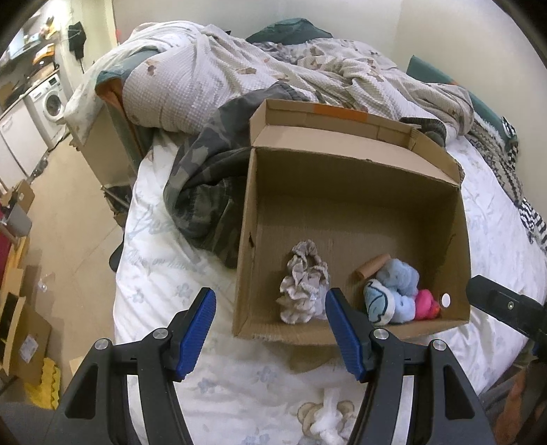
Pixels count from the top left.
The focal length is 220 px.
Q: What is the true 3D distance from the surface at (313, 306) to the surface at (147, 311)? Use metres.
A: 0.221
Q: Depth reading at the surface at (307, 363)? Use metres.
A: 0.217
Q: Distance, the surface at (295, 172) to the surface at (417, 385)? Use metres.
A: 0.236
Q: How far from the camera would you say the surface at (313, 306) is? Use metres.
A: 0.249
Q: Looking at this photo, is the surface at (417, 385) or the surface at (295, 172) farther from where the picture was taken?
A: surface at (295, 172)
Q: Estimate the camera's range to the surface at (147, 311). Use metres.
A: 0.236
